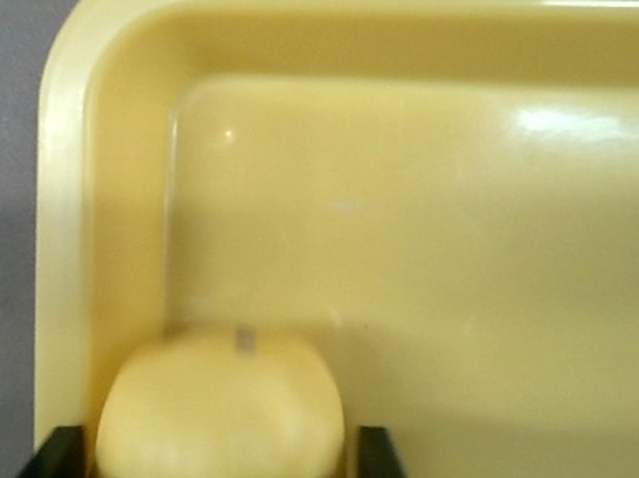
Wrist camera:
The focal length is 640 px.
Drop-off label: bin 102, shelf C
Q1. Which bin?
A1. Bin 102

Q2. Which object has the greater depth, the point at pixel (219, 409) or point (293, 325)?
A2. point (293, 325)

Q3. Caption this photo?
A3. A rounded, pale yellow object sits between two dark gripper tips in a shiny yellow tray.

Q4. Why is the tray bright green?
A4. The tray isn't green; it's yellow.

Q5. How far into the scene is point (333, 108), counting from the camera? [cm]
A5. 17.7

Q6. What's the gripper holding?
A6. A rounded yellow object with a small dark mark on top is between its fingertips, though it's unclear whether they're gripping it yet.

